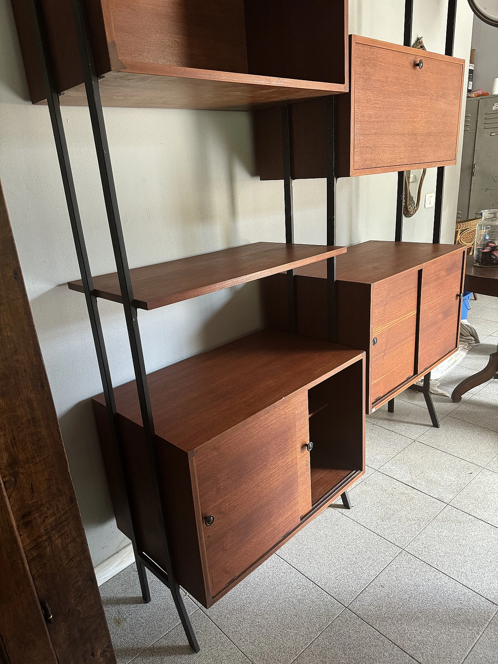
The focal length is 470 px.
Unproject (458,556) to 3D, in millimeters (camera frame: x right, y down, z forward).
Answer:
(736, 792, 1645)

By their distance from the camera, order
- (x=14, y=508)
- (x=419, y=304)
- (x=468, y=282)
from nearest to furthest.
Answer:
(x=14, y=508), (x=419, y=304), (x=468, y=282)

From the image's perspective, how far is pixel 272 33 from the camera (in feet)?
4.80

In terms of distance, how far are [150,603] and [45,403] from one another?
3.17ft

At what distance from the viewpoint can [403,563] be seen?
164 cm

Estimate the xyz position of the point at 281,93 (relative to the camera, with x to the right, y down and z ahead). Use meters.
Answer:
(0.09, -0.68, 1.33)

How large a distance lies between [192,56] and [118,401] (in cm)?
107

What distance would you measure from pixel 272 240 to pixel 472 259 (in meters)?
1.31

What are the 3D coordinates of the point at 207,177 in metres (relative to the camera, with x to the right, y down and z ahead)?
(-0.14, -0.54, 1.62)

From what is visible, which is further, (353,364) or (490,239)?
(490,239)

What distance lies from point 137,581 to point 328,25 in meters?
1.88

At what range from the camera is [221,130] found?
1.62 meters

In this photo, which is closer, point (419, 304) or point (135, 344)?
point (135, 344)

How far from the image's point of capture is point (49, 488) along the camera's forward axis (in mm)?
1009

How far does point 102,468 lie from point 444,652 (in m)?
1.17

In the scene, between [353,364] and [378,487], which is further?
[378,487]

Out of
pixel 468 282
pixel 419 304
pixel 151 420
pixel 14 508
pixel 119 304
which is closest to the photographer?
pixel 14 508

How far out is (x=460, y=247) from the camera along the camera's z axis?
2127 millimetres

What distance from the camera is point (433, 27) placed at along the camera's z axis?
8.02ft

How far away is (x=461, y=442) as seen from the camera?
228 centimetres

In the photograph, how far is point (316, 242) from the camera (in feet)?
7.02

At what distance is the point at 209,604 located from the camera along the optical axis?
1.26m

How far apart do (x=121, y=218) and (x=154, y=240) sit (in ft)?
0.43
